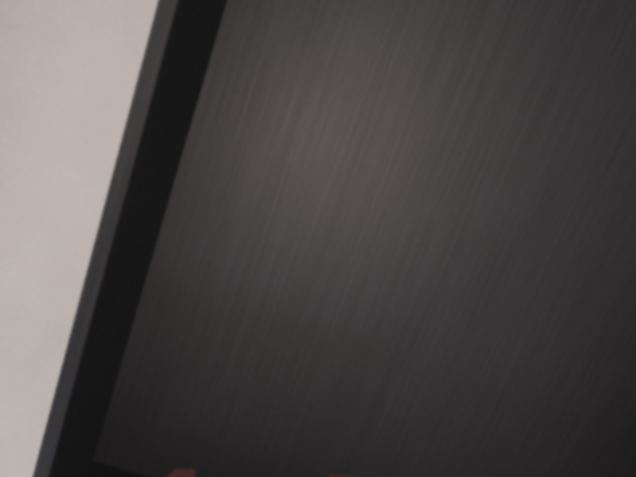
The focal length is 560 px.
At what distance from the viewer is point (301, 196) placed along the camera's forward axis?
0.522 feet

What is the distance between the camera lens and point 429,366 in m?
0.17

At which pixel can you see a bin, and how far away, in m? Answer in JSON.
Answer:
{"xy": [417, 273], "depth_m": 0.165}

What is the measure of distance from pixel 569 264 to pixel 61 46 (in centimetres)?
15.4

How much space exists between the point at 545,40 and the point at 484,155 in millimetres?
33

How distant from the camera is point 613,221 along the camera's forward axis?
0.16 metres

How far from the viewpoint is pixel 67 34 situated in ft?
0.50

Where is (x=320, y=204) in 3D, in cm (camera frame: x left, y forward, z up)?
(-0.1, 16.0, 0.9)

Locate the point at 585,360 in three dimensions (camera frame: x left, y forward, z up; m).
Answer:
(-0.082, 0.172, -0.037)

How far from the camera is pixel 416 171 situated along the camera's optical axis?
0.521 feet

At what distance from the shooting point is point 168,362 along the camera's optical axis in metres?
0.17

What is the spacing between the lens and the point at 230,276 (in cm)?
16.3

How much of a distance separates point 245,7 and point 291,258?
0.07m

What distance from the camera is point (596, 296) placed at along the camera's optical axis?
0.17m
